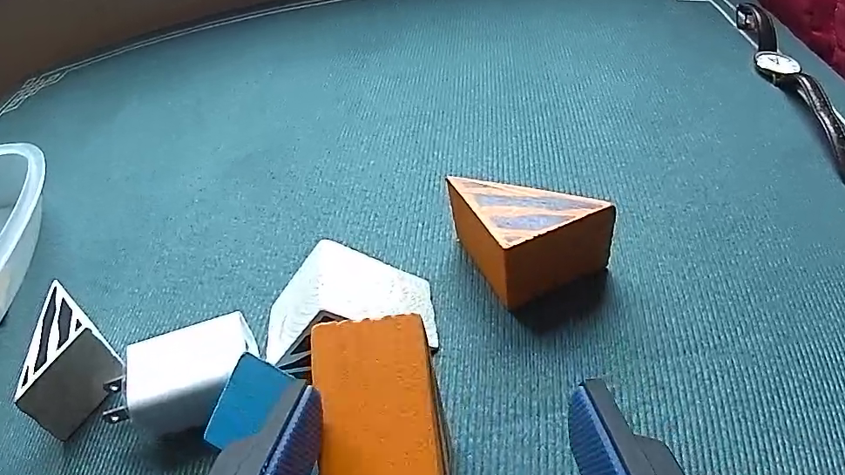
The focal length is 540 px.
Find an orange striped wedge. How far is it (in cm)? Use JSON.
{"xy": [534, 240], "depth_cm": 15.5}
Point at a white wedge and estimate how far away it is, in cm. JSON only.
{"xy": [351, 292], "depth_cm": 15.8}
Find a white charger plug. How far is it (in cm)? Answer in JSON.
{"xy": [185, 375], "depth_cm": 14.2}
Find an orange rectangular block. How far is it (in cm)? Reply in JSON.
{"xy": [381, 440], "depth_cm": 11.5}
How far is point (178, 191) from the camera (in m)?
0.25
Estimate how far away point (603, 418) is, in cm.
9.8
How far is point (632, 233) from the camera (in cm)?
19.1
